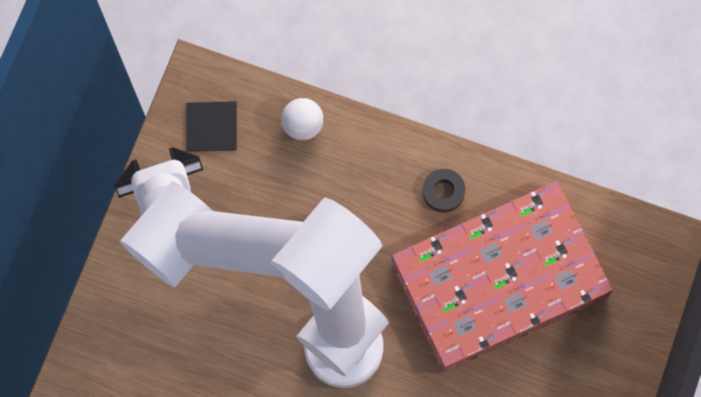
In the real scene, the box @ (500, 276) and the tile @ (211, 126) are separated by 0.5 m, point to point.
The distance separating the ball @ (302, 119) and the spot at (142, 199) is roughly 0.5 m.
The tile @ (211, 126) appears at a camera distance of 2.7 m.
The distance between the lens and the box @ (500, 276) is 2.6 m.
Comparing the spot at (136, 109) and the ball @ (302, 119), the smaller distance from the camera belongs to the ball @ (302, 119).
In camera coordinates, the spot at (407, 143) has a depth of 2.7 m.
